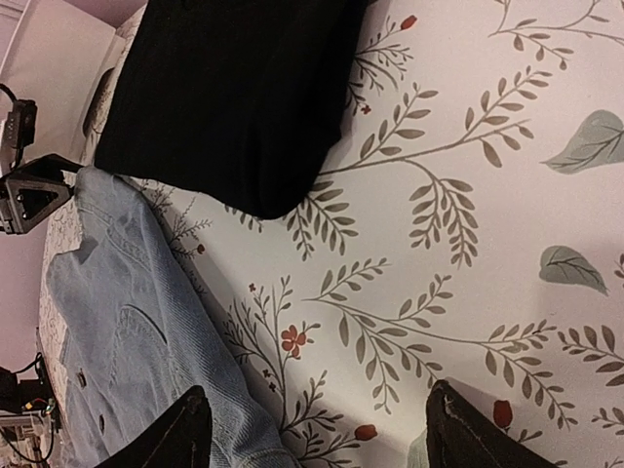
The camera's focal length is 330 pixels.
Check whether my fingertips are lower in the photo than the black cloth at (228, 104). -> yes
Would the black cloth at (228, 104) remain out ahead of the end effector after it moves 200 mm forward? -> no
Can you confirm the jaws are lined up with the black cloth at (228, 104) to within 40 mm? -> no
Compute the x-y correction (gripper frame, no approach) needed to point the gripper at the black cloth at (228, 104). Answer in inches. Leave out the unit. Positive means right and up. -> (-2, 3)
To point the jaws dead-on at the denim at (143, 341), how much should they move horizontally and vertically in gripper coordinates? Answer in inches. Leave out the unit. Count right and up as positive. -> (-5, -3)
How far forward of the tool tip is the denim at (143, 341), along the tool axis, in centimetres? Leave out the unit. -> 9
